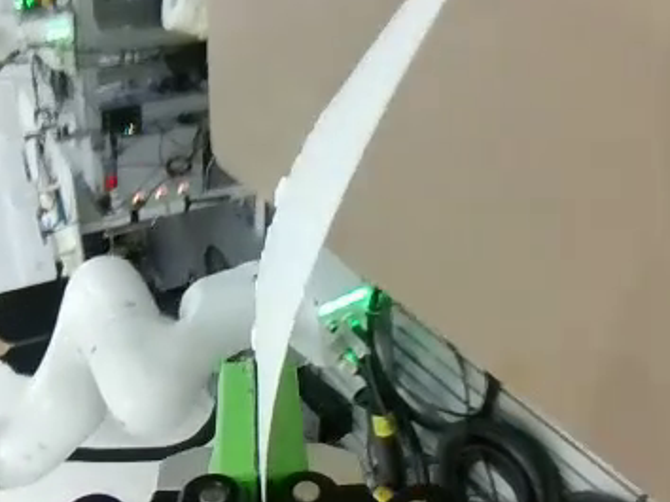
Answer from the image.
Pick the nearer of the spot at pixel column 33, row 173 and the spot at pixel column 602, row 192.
The spot at pixel column 602, row 192.
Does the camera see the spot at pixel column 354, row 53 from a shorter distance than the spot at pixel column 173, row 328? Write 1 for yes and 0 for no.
1
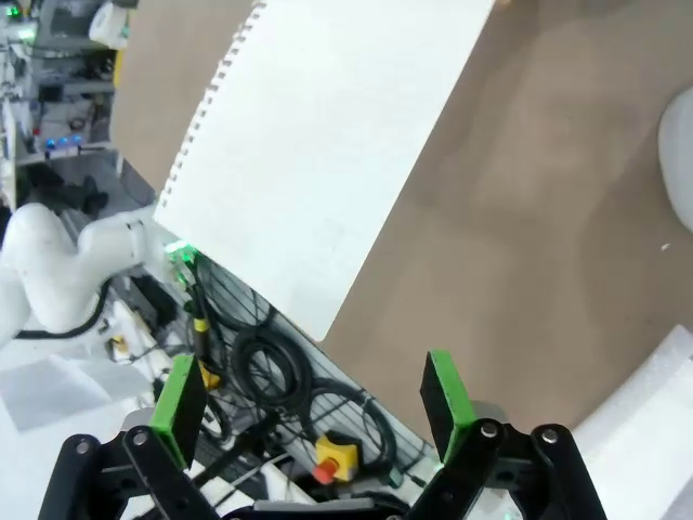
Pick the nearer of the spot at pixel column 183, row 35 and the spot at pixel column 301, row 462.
The spot at pixel column 183, row 35.
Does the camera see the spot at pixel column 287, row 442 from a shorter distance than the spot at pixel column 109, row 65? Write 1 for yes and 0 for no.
1
